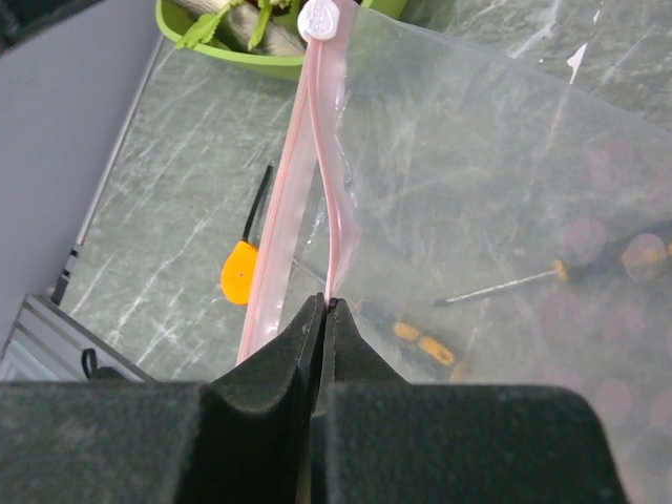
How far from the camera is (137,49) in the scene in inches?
25.30

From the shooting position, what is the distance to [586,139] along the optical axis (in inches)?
13.54

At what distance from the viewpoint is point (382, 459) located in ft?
0.098

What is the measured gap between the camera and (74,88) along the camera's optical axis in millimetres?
594

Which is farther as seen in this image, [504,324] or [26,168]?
[26,168]

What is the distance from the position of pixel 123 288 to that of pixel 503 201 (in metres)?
0.442

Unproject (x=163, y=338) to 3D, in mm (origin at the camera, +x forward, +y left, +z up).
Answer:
(506, 191, -96)

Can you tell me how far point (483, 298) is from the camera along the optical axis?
35.7cm

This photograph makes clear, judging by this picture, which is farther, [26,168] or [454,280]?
[26,168]

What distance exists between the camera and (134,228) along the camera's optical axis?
1.844 feet

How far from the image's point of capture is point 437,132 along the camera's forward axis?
1.316 ft

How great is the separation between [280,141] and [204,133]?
4.47 inches

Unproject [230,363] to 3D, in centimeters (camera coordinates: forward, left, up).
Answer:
(45.7, 10.5, -11.2)

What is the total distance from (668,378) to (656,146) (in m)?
0.162

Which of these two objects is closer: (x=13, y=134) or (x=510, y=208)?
(x=510, y=208)

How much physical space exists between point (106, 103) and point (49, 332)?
31.7cm

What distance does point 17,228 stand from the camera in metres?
0.593

